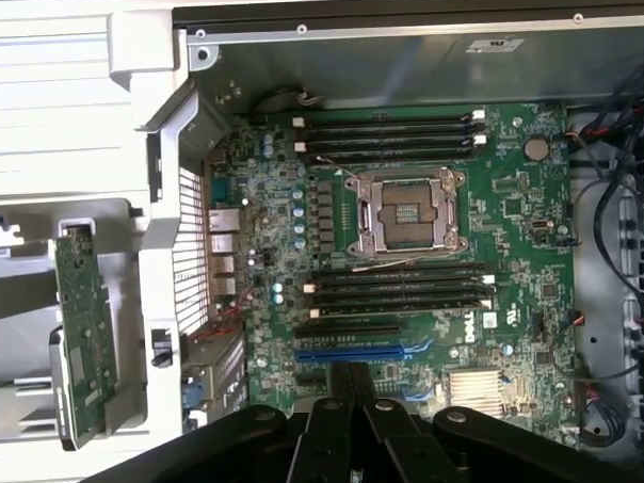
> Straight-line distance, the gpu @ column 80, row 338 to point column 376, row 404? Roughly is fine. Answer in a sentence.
The estimated distance from point column 376, row 404 to the gpu @ column 80, row 338 is 277 millimeters.
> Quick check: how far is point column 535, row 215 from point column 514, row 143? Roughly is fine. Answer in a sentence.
The direct distance between point column 535, row 215 and point column 514, row 143 works out to 64 millimeters.
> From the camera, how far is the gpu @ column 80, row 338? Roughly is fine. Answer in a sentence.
The depth of the gpu @ column 80, row 338 is 312 millimeters.
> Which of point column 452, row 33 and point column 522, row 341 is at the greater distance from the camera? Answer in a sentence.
When point column 452, row 33 and point column 522, row 341 are compared by camera distance, the farther is point column 522, row 341.
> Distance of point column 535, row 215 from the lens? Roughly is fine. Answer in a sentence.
Point column 535, row 215 is at a depth of 360 millimeters.
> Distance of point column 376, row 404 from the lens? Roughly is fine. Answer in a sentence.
Relative to the camera, point column 376, row 404 sits at a depth of 118 millimeters.
